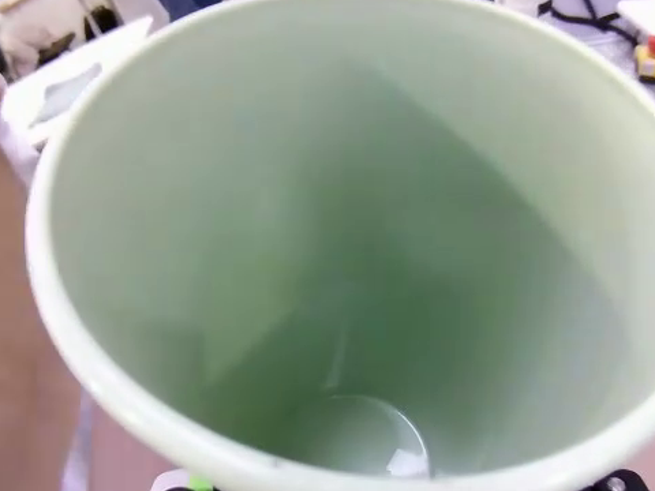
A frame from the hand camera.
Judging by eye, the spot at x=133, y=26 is 1.41 m from the camera.
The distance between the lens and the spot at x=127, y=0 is 3.16 m.
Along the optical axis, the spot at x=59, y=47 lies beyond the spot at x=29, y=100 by 1.85 m.
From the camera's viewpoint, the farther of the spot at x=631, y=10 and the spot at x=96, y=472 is the spot at x=631, y=10.
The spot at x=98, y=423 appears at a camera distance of 0.50 m.
